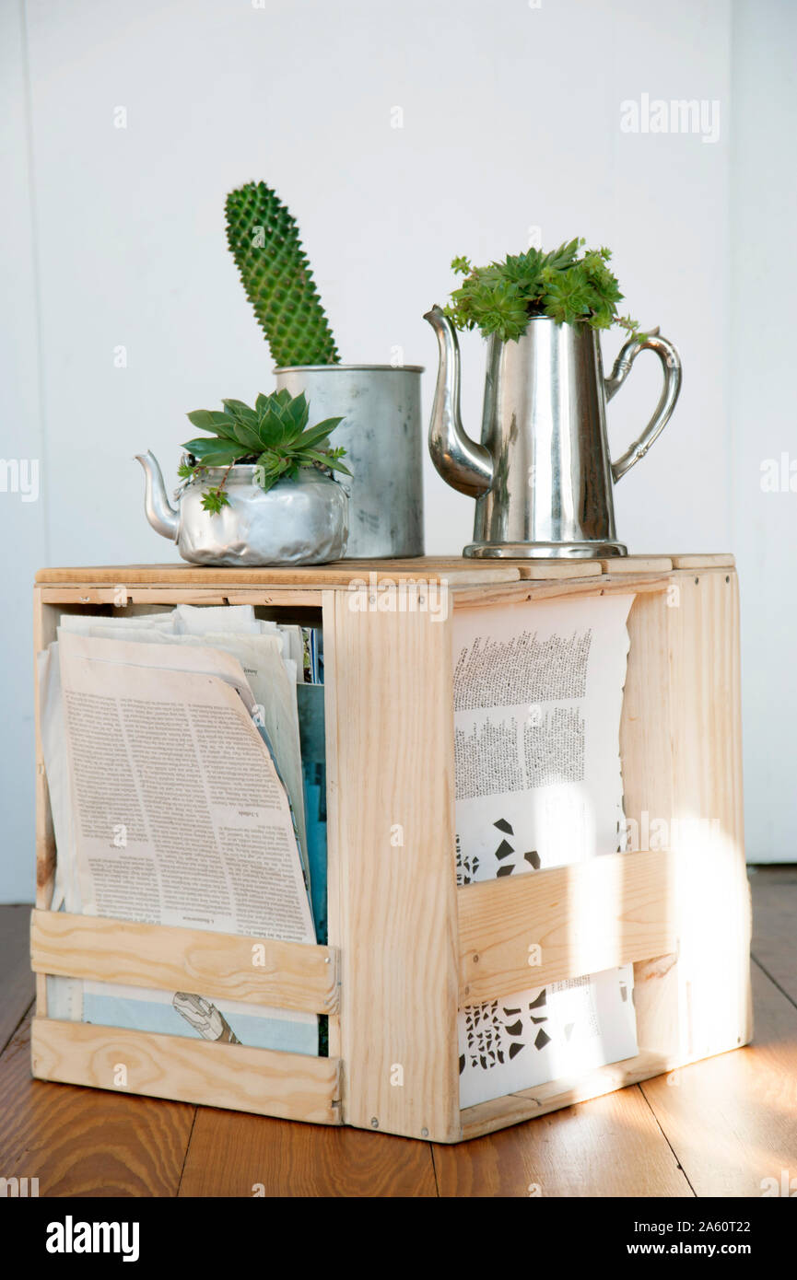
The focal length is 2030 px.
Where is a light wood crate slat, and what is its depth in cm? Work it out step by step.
Location: (393, 869)
Edge pixels: (386, 616), (405, 1134)
Size in pixels = sqrt((405 - 386)**2 + (1134 - 616)**2) = 518 px
Physical size ~ 33.7 cm
Distance from the camera = focal length * physical size / size in pixels = 2030 * 33.7 / 518 = 132.1 cm
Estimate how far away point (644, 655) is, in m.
1.494
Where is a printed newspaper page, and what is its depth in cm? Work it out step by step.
Location: (538, 814)
Edge pixels: (538, 1083), (542, 603)
Size in pixels = sqrt((542 - 538)**2 + (1083 - 603)**2) = 480 px
Physical size ~ 33.5 cm
Distance from the camera = focal length * physical size / size in pixels = 2030 * 33.5 / 480 = 141.7 cm
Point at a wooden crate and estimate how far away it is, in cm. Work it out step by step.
Location: (416, 883)
Edge pixels: (36, 1021), (738, 740)
Size in pixels = sqrt((738 - 36)**2 + (1021 - 740)**2) = 756 px
Physical size ~ 51.6 cm
Distance from the camera = focal length * physical size / size in pixels = 2030 * 51.6 / 756 = 138.6 cm
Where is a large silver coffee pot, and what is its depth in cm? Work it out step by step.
Location: (542, 438)
Edge pixels: (521, 555), (560, 325)
Size in pixels = sqrt((560 - 521)**2 + (555 - 325)**2) = 233 px
Physical size ~ 17.3 cm
Distance from the camera = focal length * physical size / size in pixels = 2030 * 17.3 / 233 = 150.7 cm
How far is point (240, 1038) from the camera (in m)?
1.391
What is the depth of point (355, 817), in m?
1.332
